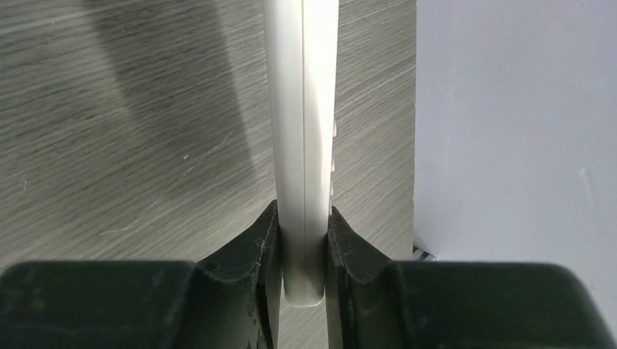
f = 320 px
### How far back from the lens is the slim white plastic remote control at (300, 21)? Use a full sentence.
In camera coordinates, the slim white plastic remote control at (300, 21) has a depth of 7.7 cm.

